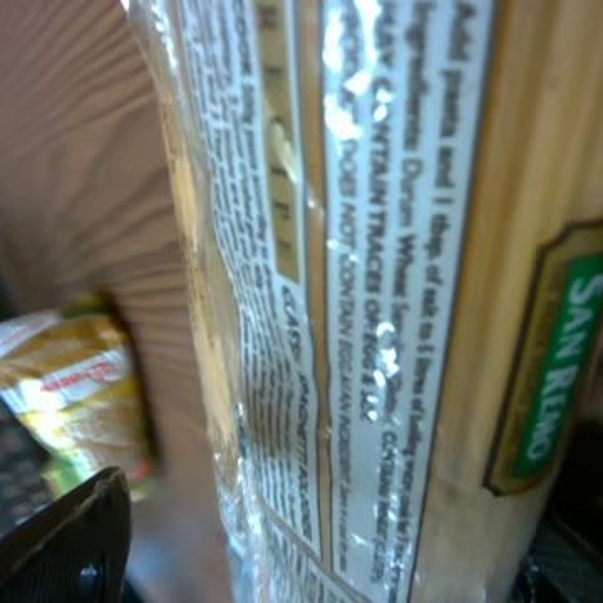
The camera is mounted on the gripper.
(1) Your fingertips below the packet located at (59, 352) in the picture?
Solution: yes
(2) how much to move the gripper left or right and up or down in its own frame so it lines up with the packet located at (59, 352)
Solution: left 10.7 cm / down 4.2 cm
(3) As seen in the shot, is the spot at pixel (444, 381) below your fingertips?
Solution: no
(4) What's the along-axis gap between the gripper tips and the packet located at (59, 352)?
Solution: about 12.1 cm
